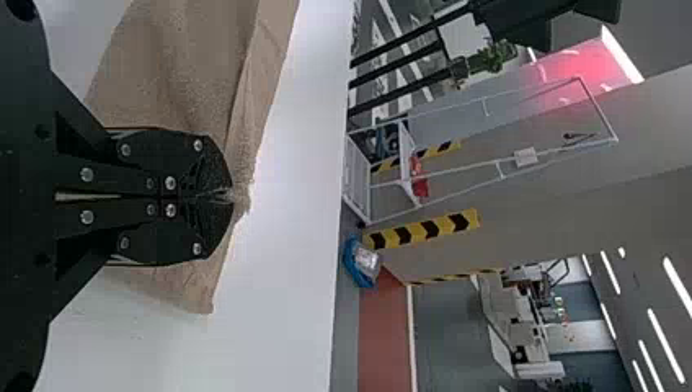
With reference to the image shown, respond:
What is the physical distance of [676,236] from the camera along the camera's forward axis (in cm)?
220.0

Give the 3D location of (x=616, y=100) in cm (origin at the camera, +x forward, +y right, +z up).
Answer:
(210.5, 158.8, 56.4)

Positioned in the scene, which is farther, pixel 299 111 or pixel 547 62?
pixel 547 62

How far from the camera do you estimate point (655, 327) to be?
21.571 ft

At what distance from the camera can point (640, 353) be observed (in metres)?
8.399

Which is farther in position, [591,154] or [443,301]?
[443,301]

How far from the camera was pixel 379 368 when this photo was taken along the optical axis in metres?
2.322

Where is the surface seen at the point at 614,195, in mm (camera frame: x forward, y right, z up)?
(1911, 1433, -4)

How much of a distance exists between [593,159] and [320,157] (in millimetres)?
1989

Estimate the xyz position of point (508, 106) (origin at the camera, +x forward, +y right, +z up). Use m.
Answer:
(2.403, 1.070, 0.596)

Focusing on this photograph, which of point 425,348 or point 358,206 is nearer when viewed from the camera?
point 358,206

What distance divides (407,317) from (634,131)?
2049 mm

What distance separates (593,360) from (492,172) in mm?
12508

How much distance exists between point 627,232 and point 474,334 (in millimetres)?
3289

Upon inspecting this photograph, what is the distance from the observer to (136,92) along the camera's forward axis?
0.951 ft

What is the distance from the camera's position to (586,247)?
236.4 centimetres

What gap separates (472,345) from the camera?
186.88 inches

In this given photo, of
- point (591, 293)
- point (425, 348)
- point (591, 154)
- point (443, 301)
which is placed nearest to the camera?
point (591, 154)

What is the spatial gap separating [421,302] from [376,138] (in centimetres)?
166.2

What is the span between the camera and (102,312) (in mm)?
243

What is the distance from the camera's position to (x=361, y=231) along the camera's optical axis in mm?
2526

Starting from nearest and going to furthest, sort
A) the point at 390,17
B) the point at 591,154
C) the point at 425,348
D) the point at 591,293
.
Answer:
1. the point at 591,154
2. the point at 425,348
3. the point at 390,17
4. the point at 591,293

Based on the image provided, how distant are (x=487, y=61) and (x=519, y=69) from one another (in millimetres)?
8604
